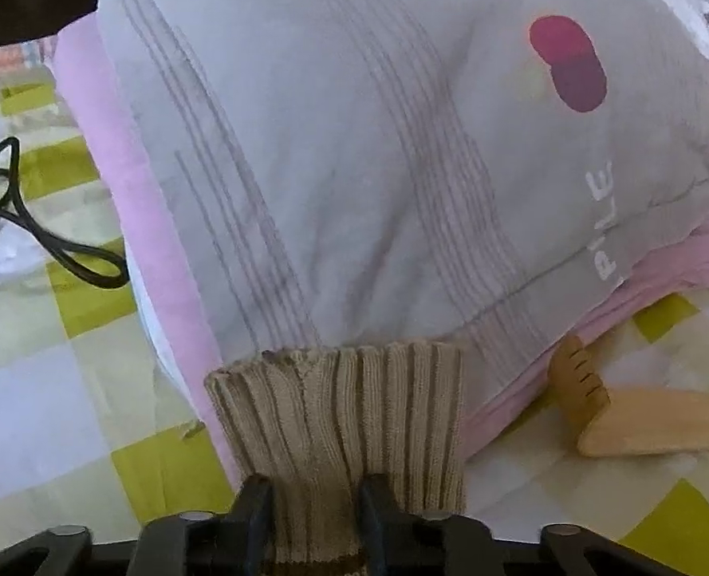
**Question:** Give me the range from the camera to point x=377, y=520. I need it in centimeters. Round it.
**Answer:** 10 centimeters

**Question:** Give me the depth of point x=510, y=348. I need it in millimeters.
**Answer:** 179 millimeters

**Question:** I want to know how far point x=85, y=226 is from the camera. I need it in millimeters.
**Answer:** 253 millimeters

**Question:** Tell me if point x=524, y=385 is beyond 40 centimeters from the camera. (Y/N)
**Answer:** N

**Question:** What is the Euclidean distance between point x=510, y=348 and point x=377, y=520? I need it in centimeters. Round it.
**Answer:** 9 centimeters

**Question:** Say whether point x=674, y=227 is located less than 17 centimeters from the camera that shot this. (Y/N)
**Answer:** N

